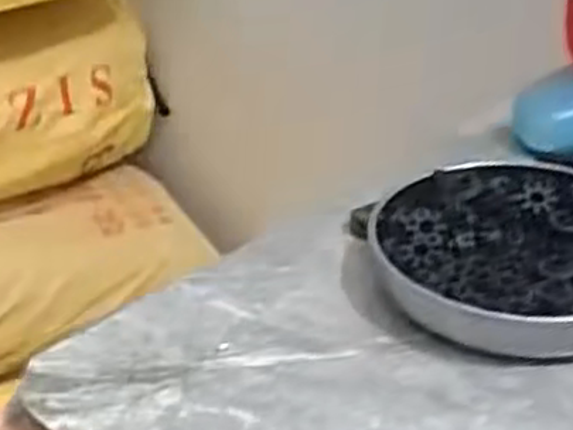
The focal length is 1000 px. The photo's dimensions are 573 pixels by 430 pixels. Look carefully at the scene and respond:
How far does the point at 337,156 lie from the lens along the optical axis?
1.47 metres

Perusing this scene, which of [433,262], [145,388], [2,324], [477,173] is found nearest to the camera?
[145,388]

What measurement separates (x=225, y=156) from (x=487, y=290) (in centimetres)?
102.8

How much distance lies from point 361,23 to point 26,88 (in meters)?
0.42

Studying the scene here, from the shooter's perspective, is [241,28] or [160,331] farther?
[241,28]

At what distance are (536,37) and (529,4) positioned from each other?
0.210 feet

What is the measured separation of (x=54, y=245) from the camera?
1.24 metres

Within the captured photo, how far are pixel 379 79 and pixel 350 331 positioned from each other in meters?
0.92

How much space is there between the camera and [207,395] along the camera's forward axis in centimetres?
42.4

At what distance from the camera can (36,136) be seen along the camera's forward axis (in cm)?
122.1

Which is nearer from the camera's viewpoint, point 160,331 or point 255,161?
point 160,331

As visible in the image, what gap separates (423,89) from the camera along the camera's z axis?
136.1cm

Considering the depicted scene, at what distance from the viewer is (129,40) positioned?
1.30 m

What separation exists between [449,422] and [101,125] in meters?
0.98

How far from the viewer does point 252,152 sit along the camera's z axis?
4.834 feet

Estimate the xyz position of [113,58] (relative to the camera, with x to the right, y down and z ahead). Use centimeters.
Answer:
(-22.3, -20.1, 129.1)

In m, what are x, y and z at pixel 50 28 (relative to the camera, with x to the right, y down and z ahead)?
(-0.279, -0.219, 1.180)

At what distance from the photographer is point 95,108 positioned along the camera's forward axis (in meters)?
1.30

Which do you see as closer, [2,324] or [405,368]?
[405,368]

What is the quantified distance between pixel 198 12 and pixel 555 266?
87.7 centimetres

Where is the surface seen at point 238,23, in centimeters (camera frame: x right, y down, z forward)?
(-6.2, -24.7, 129.7)

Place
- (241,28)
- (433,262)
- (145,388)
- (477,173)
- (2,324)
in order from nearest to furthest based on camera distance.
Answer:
(145,388)
(433,262)
(477,173)
(2,324)
(241,28)

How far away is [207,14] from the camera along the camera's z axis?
1283 mm
